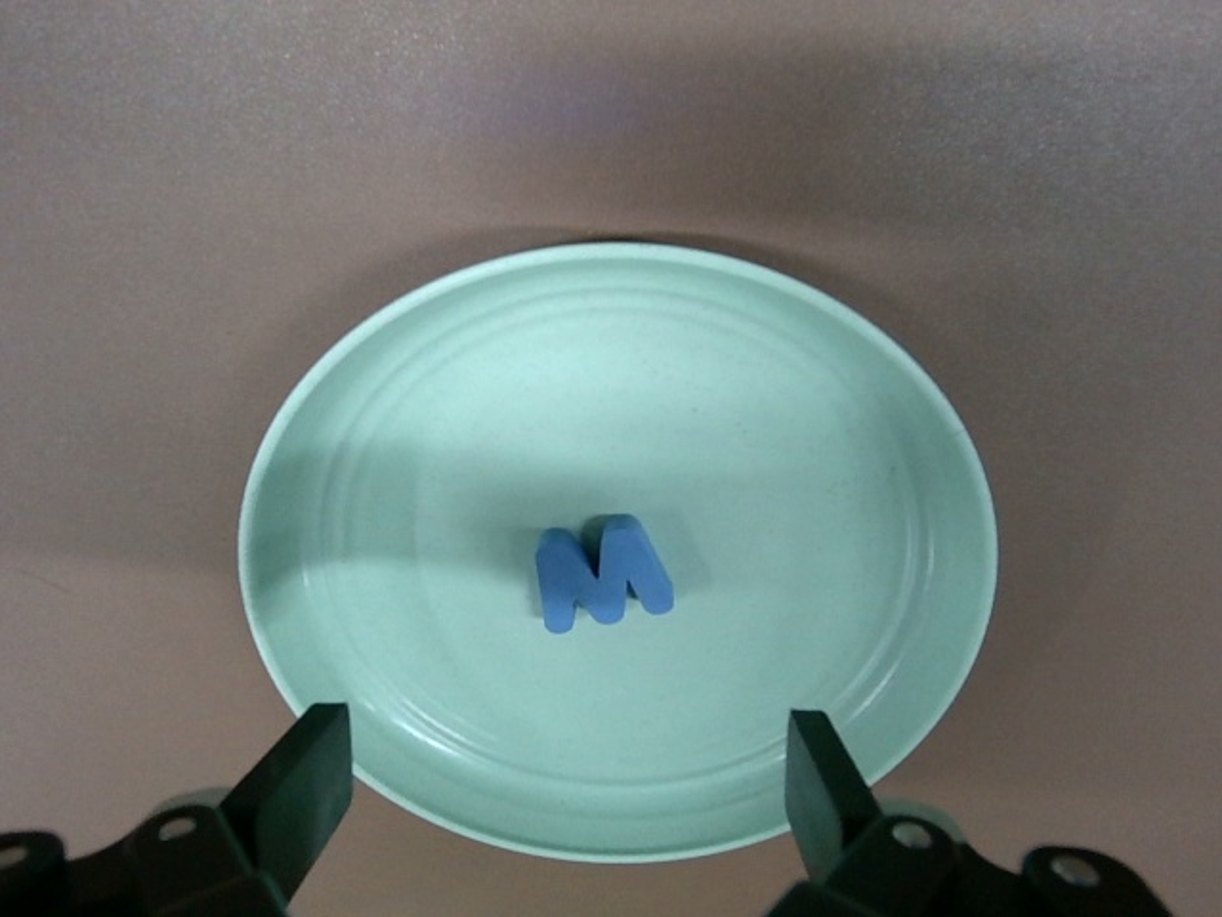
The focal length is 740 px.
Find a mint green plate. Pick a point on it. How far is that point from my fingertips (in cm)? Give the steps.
Where the fingertips would meet: at (570, 746), depth ≈ 16.4 cm
Mint green plate: at (802, 404), depth ≈ 19.3 cm
Ahead = object depth - fingertip depth = 19.3 - 16.4 = 2.9 cm
Right of the fingertips ≈ 5.9 cm
Down from the fingertips ≈ -7.9 cm
Straight-line distance = √(ahead² + right² + down²) = √(2.9² + 5.9² + (-7.9)²) = 10.3 cm
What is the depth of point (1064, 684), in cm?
24.6
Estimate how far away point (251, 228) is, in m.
0.180
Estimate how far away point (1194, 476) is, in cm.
21.0
